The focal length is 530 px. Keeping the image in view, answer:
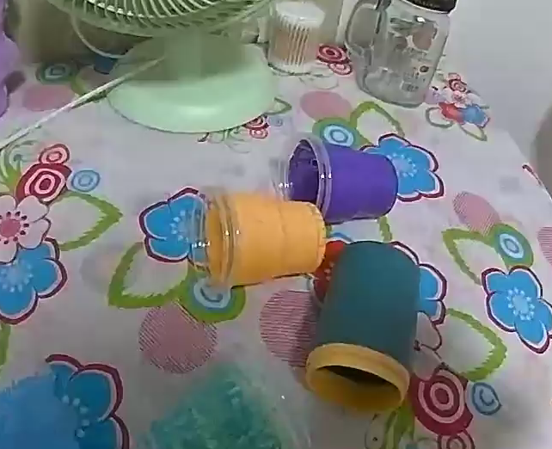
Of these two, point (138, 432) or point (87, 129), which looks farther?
point (87, 129)

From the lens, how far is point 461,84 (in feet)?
2.130

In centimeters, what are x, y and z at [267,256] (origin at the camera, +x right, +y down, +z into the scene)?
(-0.5, 2.1, 34.9)

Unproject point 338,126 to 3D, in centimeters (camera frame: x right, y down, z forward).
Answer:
(6.5, -10.3, 53.9)

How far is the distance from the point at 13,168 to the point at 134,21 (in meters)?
0.179

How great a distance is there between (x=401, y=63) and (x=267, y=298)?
30.9 centimetres

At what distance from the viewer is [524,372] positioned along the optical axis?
0.380 metres

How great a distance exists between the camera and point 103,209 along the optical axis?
1.388 feet

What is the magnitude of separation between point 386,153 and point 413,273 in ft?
0.619

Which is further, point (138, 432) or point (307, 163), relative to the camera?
point (307, 163)

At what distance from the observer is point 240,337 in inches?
14.24

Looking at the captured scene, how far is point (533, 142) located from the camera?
0.916 meters

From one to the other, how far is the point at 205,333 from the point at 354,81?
37.5cm

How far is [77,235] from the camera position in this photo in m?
0.402

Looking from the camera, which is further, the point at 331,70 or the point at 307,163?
the point at 331,70

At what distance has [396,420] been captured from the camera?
33.7cm

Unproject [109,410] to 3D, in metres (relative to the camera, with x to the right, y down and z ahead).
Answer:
(-0.106, 0.118, 0.312)

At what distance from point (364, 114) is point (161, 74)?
8.41 inches

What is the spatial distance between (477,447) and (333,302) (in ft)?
0.488

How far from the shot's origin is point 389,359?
11.94 inches

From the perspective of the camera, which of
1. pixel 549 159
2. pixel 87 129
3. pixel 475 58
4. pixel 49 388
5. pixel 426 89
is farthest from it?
pixel 549 159

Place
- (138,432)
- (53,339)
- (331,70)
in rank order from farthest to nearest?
(331,70) > (53,339) > (138,432)

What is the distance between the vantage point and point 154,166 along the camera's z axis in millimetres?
463
